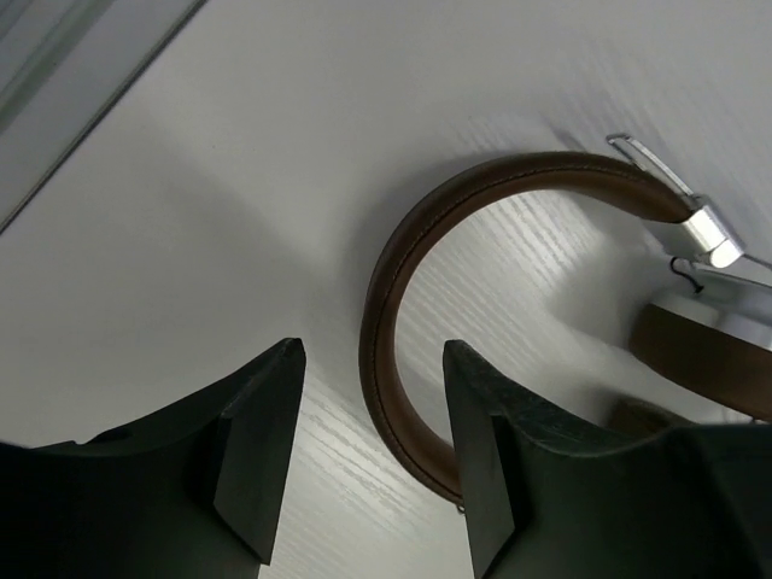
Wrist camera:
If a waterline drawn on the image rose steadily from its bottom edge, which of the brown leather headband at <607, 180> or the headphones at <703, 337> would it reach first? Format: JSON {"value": "the headphones"}
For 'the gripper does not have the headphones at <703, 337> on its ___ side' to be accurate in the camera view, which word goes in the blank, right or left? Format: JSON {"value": "left"}
